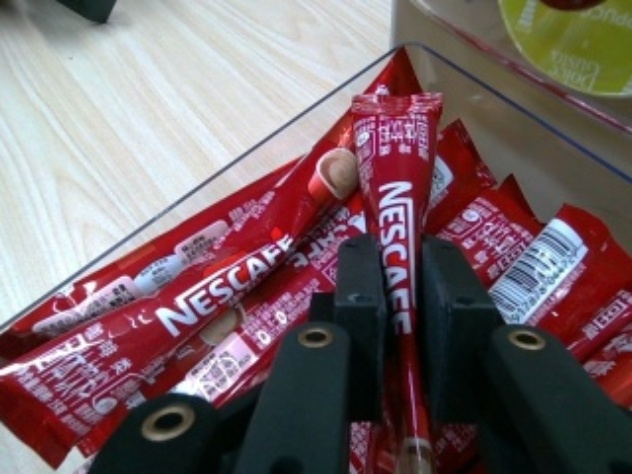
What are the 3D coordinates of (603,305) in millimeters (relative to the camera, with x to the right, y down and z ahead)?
(73, 17, 103)

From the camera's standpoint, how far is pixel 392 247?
9.2 centimetres

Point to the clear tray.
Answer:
(625,212)

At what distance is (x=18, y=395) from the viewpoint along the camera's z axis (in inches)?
3.87

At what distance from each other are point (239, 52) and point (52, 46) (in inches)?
5.12

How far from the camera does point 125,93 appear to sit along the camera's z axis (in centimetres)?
27.0

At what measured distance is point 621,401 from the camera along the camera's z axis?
84 millimetres

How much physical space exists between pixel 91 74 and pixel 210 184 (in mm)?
135

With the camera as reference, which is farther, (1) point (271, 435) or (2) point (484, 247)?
(2) point (484, 247)

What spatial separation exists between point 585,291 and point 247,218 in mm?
92

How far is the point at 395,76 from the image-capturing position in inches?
5.50

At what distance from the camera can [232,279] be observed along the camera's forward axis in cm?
11.1

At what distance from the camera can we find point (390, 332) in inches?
3.40

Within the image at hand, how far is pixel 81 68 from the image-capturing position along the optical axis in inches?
11.38

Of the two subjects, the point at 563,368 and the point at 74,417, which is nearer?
the point at 563,368

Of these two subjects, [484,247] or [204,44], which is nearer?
[484,247]

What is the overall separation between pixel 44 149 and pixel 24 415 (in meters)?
0.19

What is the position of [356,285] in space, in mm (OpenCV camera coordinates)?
(8, 9, 78)
